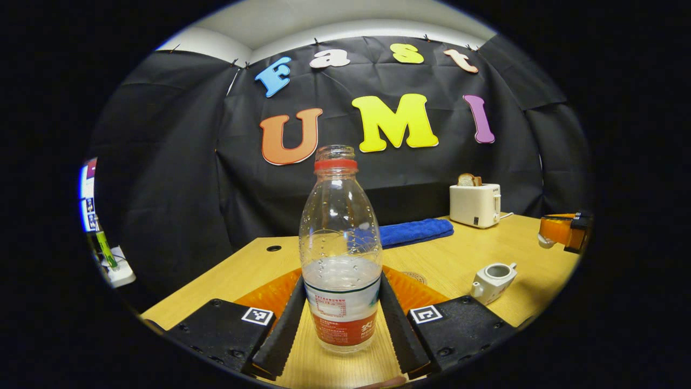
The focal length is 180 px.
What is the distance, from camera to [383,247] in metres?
0.447

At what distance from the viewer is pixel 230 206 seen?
644 mm

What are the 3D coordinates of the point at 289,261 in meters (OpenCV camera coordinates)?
(-0.143, 0.191, 0.400)

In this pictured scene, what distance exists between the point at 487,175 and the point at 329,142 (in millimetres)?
755

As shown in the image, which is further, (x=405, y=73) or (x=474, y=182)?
(x=405, y=73)

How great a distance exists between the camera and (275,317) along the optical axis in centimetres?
6.5

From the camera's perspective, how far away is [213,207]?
0.571m

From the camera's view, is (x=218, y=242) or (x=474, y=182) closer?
(x=474, y=182)

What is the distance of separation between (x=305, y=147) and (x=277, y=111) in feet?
0.910

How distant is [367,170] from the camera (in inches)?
25.06

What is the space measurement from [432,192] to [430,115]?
0.386m

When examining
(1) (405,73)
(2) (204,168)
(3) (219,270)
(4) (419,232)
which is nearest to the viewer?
(3) (219,270)

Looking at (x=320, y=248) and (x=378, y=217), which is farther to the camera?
(x=378, y=217)

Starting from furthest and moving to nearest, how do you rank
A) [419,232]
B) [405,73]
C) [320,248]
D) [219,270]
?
[405,73] > [419,232] > [219,270] > [320,248]

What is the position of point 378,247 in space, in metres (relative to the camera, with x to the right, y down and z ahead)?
(0.022, 0.037, 0.103)

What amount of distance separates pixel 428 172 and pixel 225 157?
0.884m

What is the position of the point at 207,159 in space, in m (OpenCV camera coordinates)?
(-0.604, -0.185, 0.557)

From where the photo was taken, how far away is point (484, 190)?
16.07 inches

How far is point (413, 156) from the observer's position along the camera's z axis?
0.624m

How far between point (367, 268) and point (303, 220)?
0.052m

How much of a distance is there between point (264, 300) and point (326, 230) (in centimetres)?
6.8

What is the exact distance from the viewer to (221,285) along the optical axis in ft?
0.798

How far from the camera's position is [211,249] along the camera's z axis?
1.711 feet
